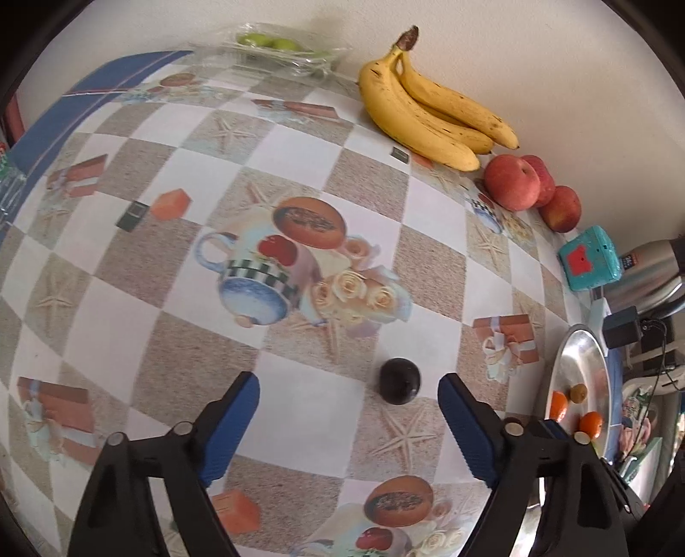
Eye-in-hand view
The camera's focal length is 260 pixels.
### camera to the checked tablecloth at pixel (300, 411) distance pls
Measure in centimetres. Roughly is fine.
around 14 centimetres

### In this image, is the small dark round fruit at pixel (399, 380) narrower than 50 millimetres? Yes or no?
yes

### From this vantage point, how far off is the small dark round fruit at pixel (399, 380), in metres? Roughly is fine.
around 0.14 metres

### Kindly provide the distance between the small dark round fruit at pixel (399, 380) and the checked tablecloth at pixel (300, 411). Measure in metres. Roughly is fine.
around 0.06 metres

